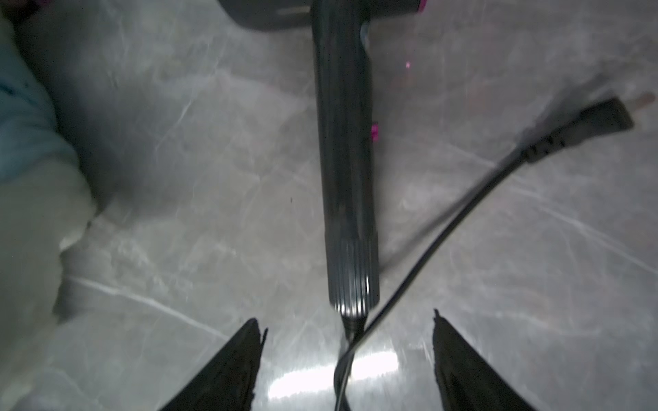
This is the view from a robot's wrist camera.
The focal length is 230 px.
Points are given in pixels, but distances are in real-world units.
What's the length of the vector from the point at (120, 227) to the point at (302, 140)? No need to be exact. 0.18 metres.
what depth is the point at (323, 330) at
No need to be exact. 0.18 metres.
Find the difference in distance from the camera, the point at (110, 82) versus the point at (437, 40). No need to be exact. 0.04 metres.
